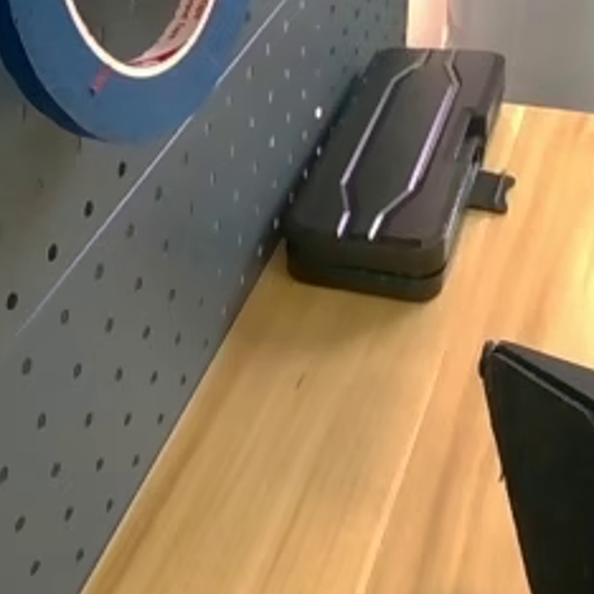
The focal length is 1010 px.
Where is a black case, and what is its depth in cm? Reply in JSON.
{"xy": [371, 224], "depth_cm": 53.7}
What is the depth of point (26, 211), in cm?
30.5
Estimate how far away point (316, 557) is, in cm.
41.1
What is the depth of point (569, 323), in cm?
51.8
